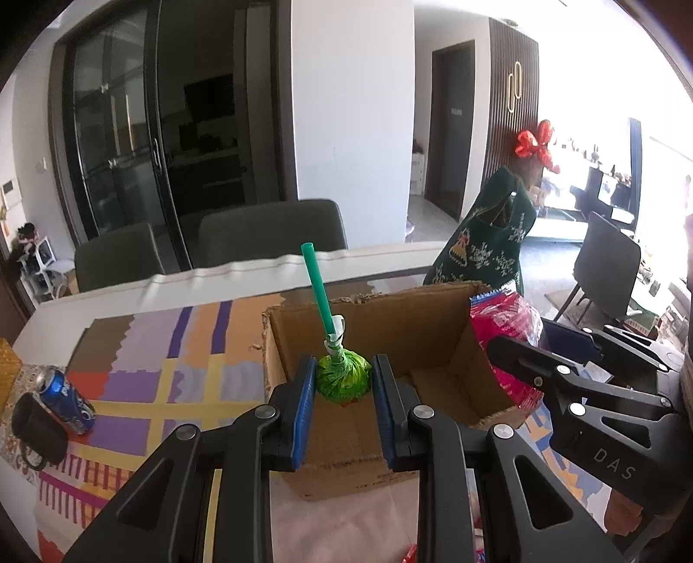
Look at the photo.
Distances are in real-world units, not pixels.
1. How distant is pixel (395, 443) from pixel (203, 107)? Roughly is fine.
About 3684 mm, straight-line.
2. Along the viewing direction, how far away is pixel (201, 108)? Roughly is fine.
The camera is 2327 mm from pixel (201, 108).
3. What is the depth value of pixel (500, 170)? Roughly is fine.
The camera is 342 mm from pixel (500, 170).
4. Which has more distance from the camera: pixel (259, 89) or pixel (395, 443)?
Pixel (259, 89).
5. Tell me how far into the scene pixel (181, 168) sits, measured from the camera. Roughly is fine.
2515 mm from the camera.
